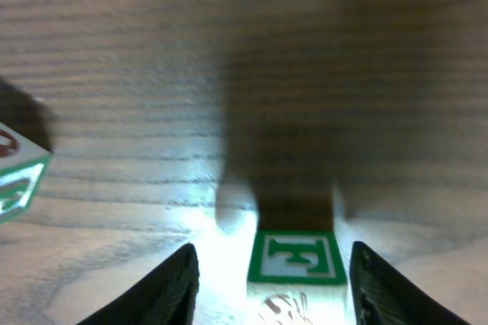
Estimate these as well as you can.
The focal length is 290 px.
1. Along the tool's up/down axis, how far is the green cube at [15, 159] from the gripper's pointing line?
up: 32 mm
2. How far is the small alphabet block at [296, 276] displaced sideways from the gripper fingers?
right: 8 mm
3. Still short of the green cube at [15, 159] after the jaws advance 35 mm straight ahead?
nope
4. The green cube at [15, 159] right of the gripper?
nope
5. Where along the depth axis is the small alphabet block at [296, 276], counting from the camera?
~85 mm
